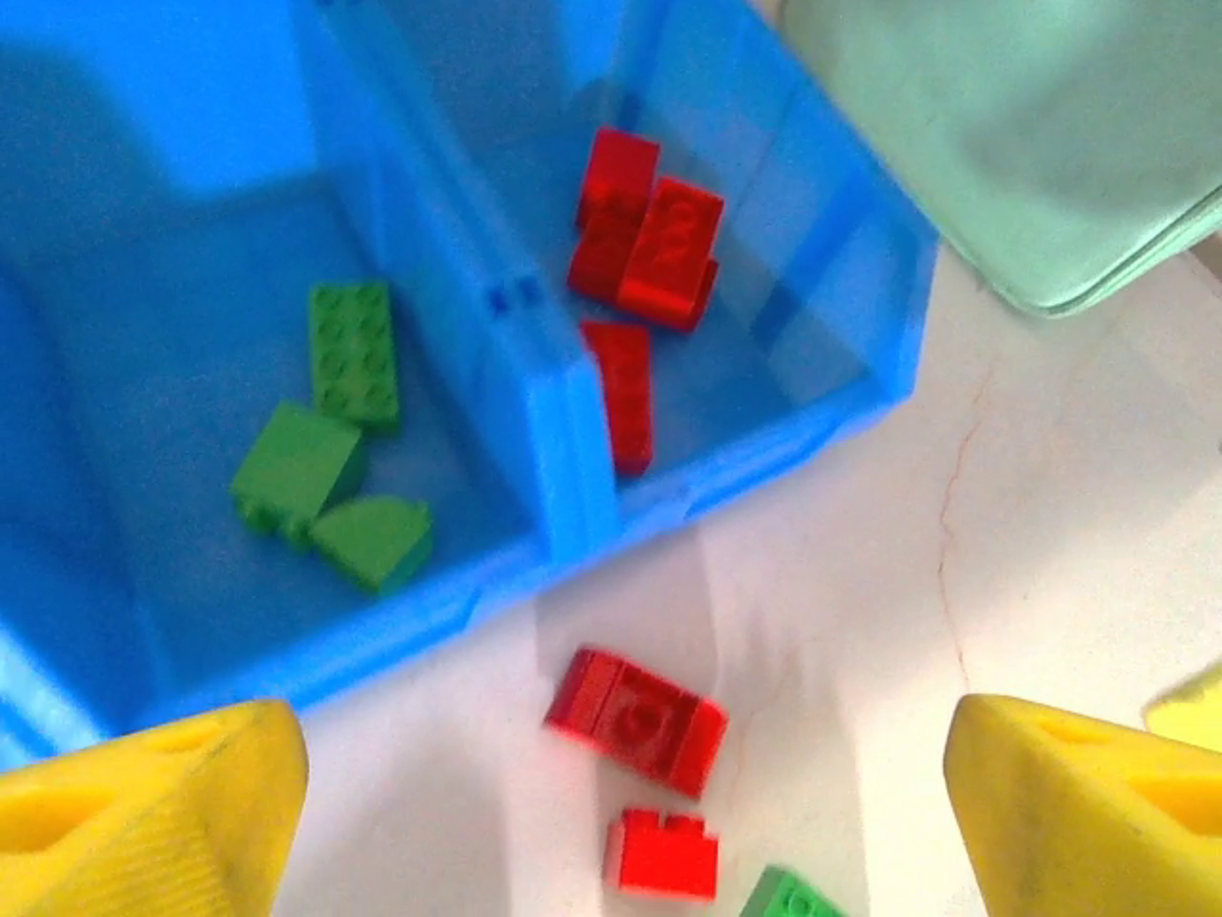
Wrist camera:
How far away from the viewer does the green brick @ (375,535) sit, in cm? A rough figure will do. 26cm
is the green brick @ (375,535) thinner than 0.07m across yes
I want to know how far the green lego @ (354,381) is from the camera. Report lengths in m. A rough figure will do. 0.29m
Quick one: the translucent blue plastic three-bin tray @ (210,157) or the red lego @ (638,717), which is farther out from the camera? the translucent blue plastic three-bin tray
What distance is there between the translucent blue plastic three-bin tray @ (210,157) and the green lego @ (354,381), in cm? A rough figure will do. 11cm
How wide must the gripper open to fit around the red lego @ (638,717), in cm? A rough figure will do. 3cm
